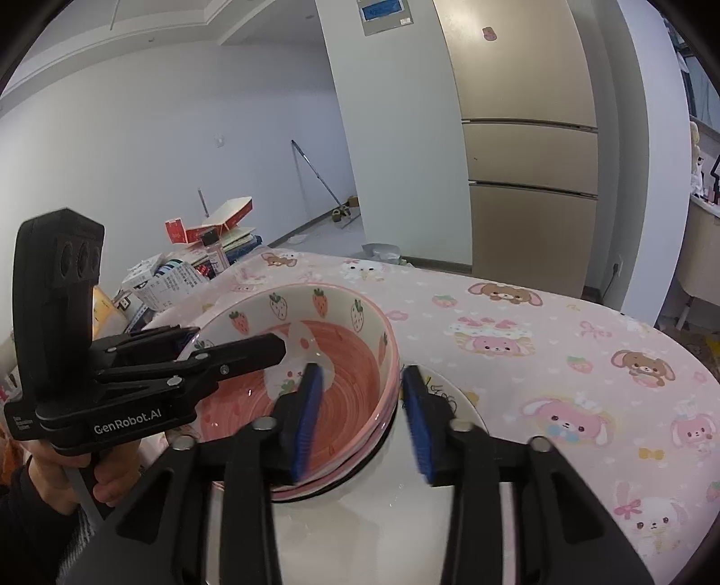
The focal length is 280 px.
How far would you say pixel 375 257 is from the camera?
5.645 feet

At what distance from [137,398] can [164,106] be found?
2698mm

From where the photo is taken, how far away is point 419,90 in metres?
1.21

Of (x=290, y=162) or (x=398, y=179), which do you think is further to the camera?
(x=290, y=162)

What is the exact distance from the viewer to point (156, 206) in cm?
174.7

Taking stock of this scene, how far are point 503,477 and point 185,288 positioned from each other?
0.47 m

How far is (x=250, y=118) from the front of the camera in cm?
218.0

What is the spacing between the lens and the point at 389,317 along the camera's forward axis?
324mm

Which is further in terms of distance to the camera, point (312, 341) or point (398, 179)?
point (398, 179)

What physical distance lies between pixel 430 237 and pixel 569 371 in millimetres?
1668

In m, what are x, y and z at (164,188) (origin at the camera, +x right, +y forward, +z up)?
(-1.627, 1.764, 0.938)

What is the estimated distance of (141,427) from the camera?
73 mm

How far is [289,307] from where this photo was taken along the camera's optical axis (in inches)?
6.70

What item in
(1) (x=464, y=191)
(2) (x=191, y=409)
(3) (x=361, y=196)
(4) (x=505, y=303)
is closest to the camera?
(2) (x=191, y=409)

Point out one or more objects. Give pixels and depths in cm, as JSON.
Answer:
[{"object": "white plate", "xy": [387, 509], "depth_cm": 14.1}]

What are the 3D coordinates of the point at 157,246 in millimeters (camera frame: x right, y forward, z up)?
(-1691, 1842, 455)

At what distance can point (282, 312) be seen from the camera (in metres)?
0.17

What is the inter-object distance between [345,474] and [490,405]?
0.524ft
